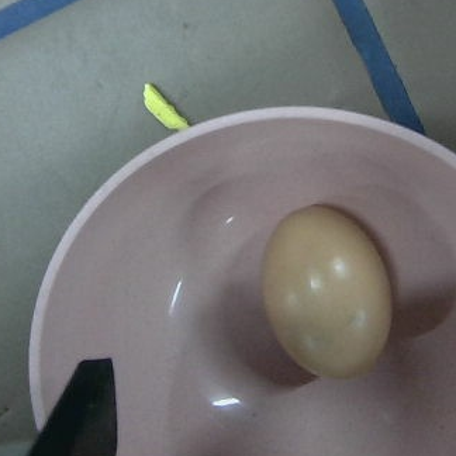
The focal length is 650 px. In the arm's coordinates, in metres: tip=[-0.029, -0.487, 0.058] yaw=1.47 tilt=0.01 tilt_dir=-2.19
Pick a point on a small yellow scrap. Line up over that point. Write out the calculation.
Small yellow scrap: pixel (162, 110)
Where the gripper would land: (298, 307)
Gap right in the picture ≈ -0.044 m
Gap up in the picture ≈ 0.062 m
Picture right, in the arm's axes = (cos(yaw), sin(yaw)) = (cos(1.47), sin(1.47)) = (0.101, 0.995)
Picture up, in the arm's axes = (-sin(yaw), cos(yaw)) = (-0.995, 0.101)
Move = gap right * picture right + gap up * picture up = -0.044 * (0.101, 0.995) + 0.062 * (-0.995, 0.101) = (-0.066, -0.038) m
New position = tip + move = (-0.029, -0.487) + (-0.066, -0.038) = (-0.095, -0.525) m
Length of the move = sqrt((-0.066)^2 + (-0.038)^2) = 0.076 m
Lined up before the move (within 0.02 m)? 0.076 >= 0.02, so no
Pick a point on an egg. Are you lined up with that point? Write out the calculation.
Egg: pixel (325, 279)
Where the gripper would land: (298, 307)
Gap right in the picture ≈ 0.008 m
Gap up in the picture ≈ 0.010 m
Picture right, in the arm's axes = (cos(yaw), sin(yaw)) = (cos(1.47), sin(1.47)) = (0.101, 0.995)
Picture up, in the arm's axes = (-sin(yaw), cos(yaw)) = (-0.995, 0.101)
Move = gap right * picture right + gap up * picture up = 0.008 * (0.101, 0.995) + 0.010 * (-0.995, 0.101) = (-0.009, 0.009) m
New position = tip + move = (-0.029, -0.487) + (-0.009, 0.009) = (-0.038, -0.478) m
Length of the move = sqrt((-0.009)^2 + 0.009^2) = 0.013 m
Lined up (within 0.02 m)? 0.013 < 0.02, so yes
